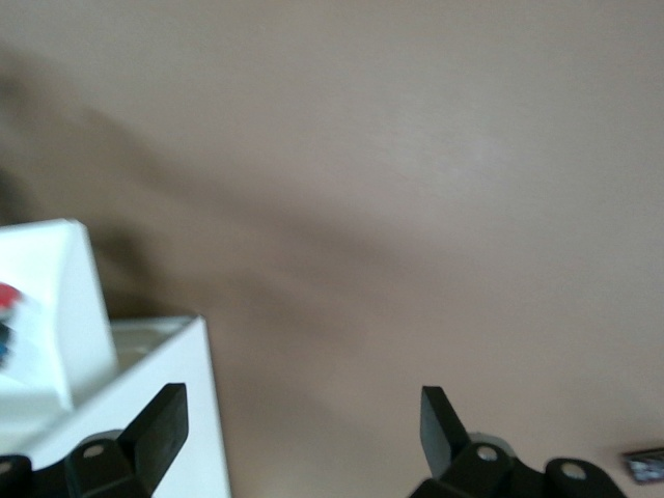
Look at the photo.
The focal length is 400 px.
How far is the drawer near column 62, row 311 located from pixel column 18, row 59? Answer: Estimated: 34.7 cm.
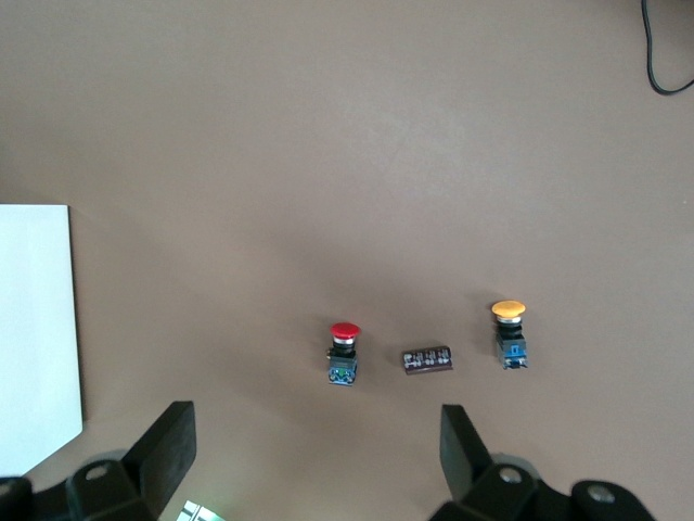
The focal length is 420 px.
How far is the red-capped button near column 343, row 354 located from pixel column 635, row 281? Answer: Estimated: 37.8 cm.
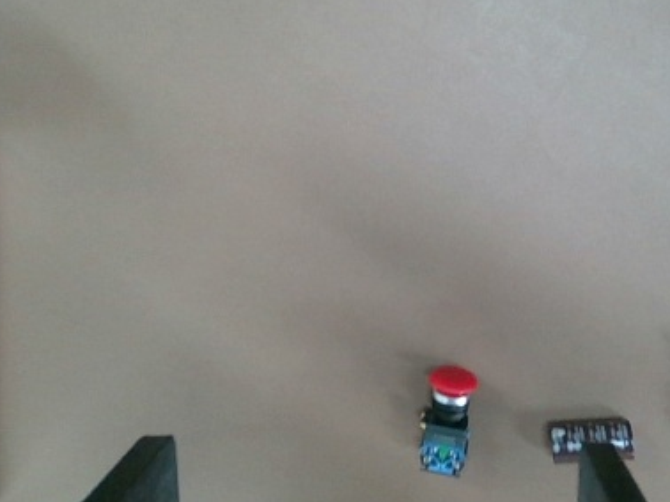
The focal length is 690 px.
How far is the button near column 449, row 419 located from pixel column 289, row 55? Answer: Estimated: 30.8 cm.
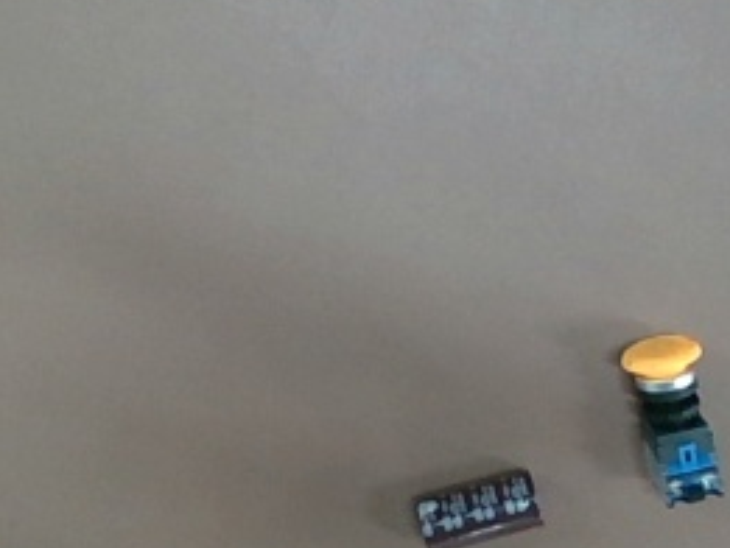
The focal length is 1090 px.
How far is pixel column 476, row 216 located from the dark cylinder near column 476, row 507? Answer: Estimated: 14.8 cm.
